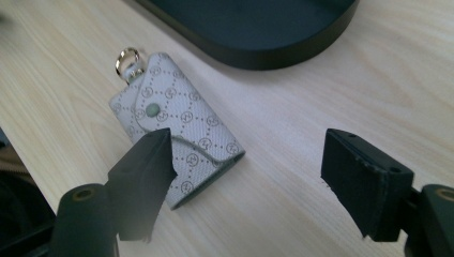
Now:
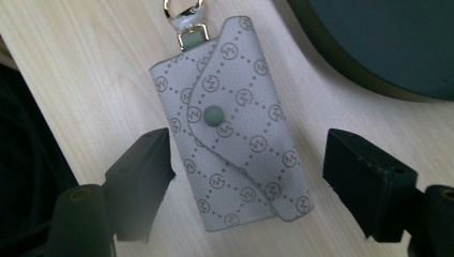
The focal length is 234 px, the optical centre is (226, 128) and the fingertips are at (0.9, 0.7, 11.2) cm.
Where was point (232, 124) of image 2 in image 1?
[166, 111]
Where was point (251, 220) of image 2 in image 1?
[201, 181]
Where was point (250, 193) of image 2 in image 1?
[193, 158]
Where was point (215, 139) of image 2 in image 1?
[157, 124]
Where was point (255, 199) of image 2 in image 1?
[198, 161]
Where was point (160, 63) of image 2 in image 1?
[115, 96]
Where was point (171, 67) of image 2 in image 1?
[122, 96]
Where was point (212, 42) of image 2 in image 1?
[145, 71]
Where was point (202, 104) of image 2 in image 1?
[144, 106]
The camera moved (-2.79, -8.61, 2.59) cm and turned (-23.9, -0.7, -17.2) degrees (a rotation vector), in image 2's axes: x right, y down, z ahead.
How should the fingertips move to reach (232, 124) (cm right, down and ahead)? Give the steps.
Match in image 1: (166, 111)
Lens distortion: small
With the camera's turn undone = (166, 111) rotated by (23.9, 0.7, 17.2) degrees = (185, -15)
Disparity in y = -15 − 124 = -139 px
Pixels from centre = -15 − 128 = -143 px
Depth = (focal length × move down − pixels from centre × move ahead) / disparity = (234 × (-8.61) − (-143) × 2.59) / (-139) = (-2014.74 − (-370.37)) / (-139) = -1644.37 / (-139) = 11.8 cm
Right of the camera = (x − centre x) × depth / focal length = (232 − 226) × 11.8 / 234 = 0.3 cm
Down from the camera = (y − centre y) × depth / focal length = (124 − 128) × 11.8 / 234 = -0.2 cm
Offset = (right, down, depth) − fingertips = (0.3, -0.2, 11.8) − (0.9, 0.7, 11.2) = (-0.6, -0.9, 0.6) cm
Would closing now pinch that exact spot? maybe
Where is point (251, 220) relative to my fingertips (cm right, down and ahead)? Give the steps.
Match in image 1: (201, 181)
Lens distortion: small
With the camera's turn undone = (201, 181) rotated by (23.9, 0.7, 17.2) degrees = (204, 74)
Disparity in y = 74 − 220 = -146 px
Pixels from centre = 74 − 128 = -54 px
Depth = (focal length × move down − pixels from centre × move ahead) / disparity = (234 × (-8.61) − (-54) × 2.59) / (-146) = (-2014.74 − (-139.86)) / (-146) = -1874.88 / (-146) = 12.8 cm
Right of the camera = (x − centre x) × depth / focal length = (251 − 226) × 12.8 / 234 = 1.4 cm
Down from the camera = (y − centre y) × depth / focal length = (220 − 128) × 12.8 / 234 = 5.0 cm
Offset = (right, down, depth) − fingertips = (1.4, 5.0, 12.8) − (0.9, 0.7, 11.2) = (0.5, 4.3, 1.6) cm
Would closing now pinch that exact spot? no
